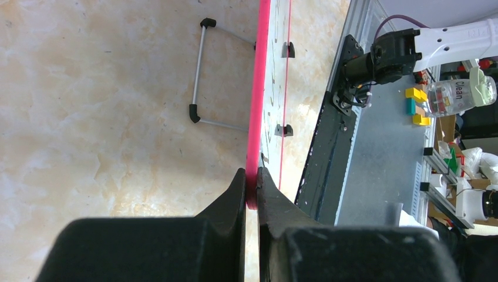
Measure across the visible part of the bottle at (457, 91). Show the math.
Physical size ~ 10.4 cm
Edges: (454, 80), (463, 111)
Size in pixels = sqrt((463 - 454)**2 + (111 - 80)**2) = 32 px
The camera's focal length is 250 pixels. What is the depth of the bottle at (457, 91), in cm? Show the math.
Distance = focal length * physical size / size in pixels = 250 * 10.4 / 32 = 81.2 cm
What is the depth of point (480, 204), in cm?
89.6
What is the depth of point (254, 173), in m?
0.132
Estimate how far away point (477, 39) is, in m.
0.420
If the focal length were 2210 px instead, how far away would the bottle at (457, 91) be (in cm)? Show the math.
Distance = focal length * physical size / size in pixels = 2210 * 10.4 / 32 = 718.2 cm
